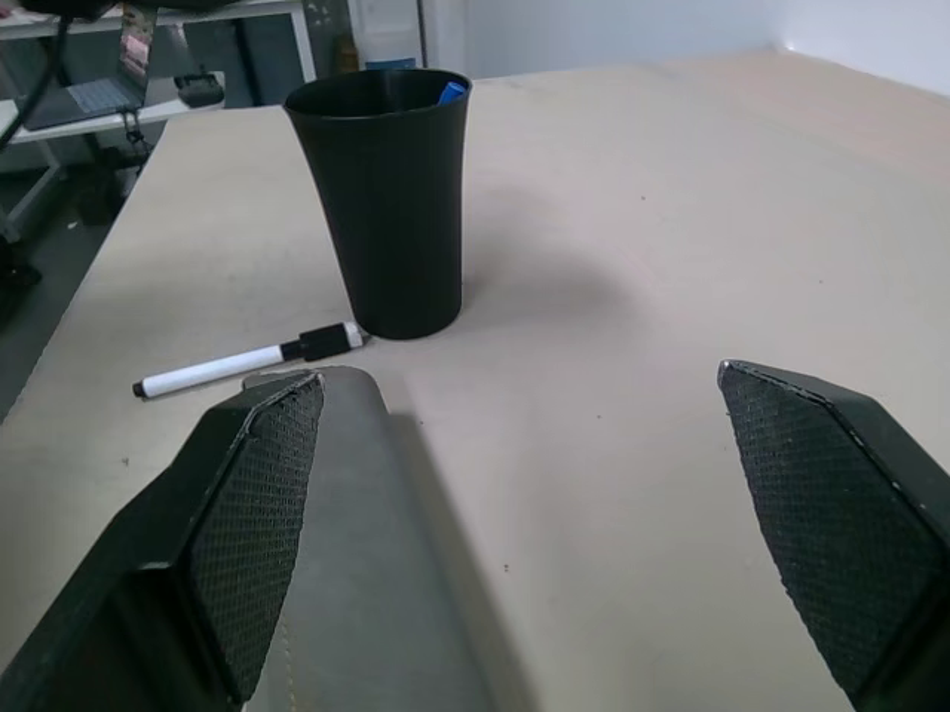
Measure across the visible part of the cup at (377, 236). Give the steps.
True span ≈ 12.9 cm
Edge pixels: (377, 70), (377, 335)
Span in the image = 335 - 70 = 265 px
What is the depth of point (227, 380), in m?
0.289
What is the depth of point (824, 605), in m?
0.072
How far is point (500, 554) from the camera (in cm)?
20.1
